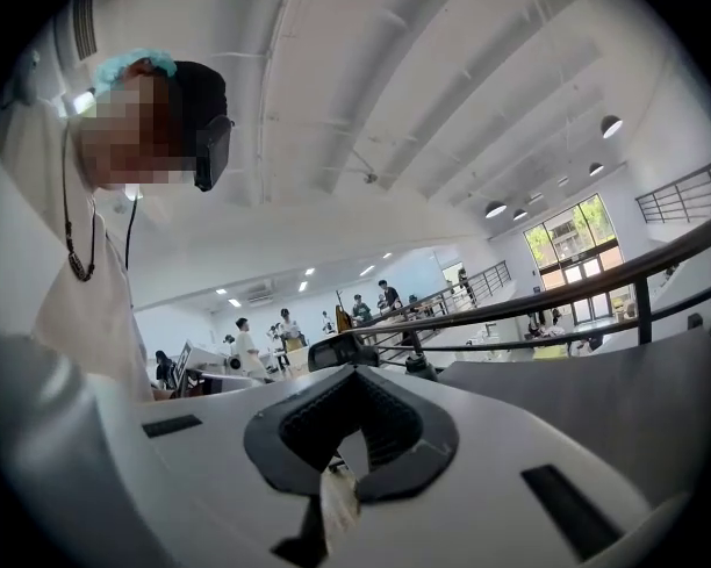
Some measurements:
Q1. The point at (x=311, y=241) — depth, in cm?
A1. Around 323.1 centimeters

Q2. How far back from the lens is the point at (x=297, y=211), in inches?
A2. Around 127.5 inches

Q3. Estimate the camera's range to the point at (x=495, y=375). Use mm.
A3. Around 566 millimeters

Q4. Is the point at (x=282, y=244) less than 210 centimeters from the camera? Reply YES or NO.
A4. NO

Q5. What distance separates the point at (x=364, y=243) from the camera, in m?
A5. Around 3.559 meters

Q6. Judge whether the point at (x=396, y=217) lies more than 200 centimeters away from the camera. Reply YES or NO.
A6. YES

